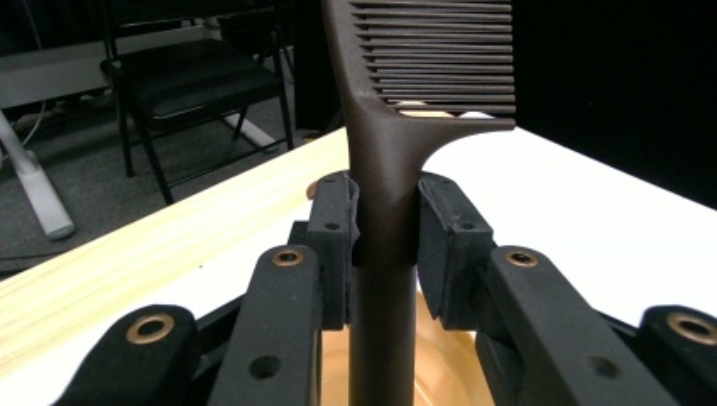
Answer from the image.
Out of the spot at pixel <557, 237> and the spot at pixel <367, 227>, which is closer in?
Answer:
the spot at pixel <367, 227>
Which of the spot at pixel <519, 229> and the spot at pixel <2, 246> is at the front, depth-wise?
Answer:
the spot at pixel <519, 229>
What is the depth value of the spot at pixel <398, 202>? No need to be exact.
Answer:
10 cm
